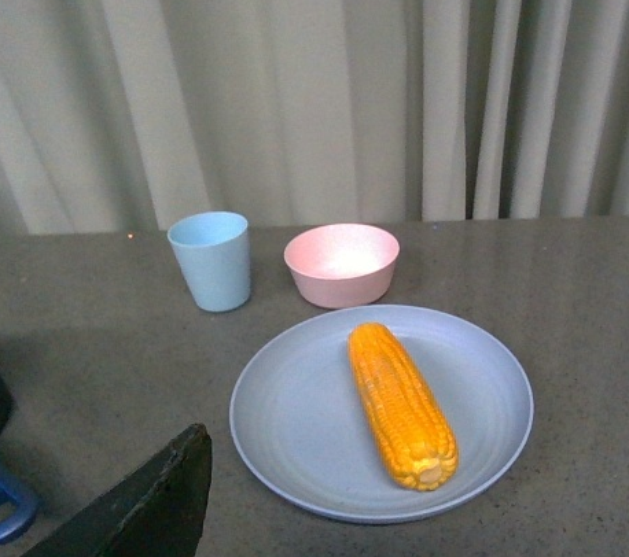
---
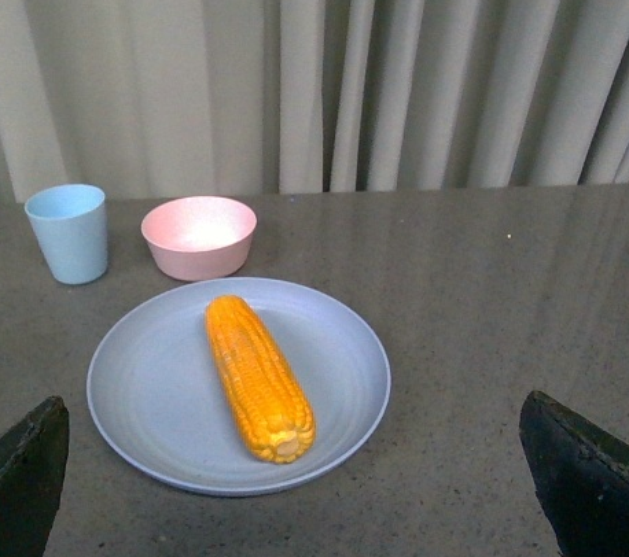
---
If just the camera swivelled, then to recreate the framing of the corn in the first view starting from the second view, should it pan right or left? left
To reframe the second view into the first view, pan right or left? left
